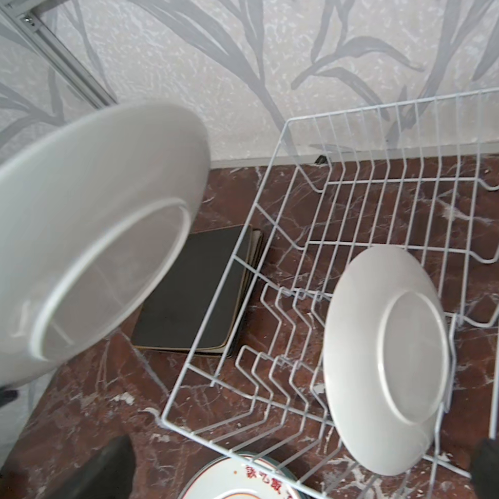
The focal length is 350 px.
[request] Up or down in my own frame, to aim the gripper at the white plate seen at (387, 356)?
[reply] Go down.
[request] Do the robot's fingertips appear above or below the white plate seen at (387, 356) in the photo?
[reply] In the photo, the robot's fingertips are below the white plate seen at (387, 356).
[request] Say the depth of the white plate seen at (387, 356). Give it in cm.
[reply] That's 29.1 centimetres.
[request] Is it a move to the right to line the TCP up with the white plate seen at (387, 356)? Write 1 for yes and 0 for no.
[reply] 1
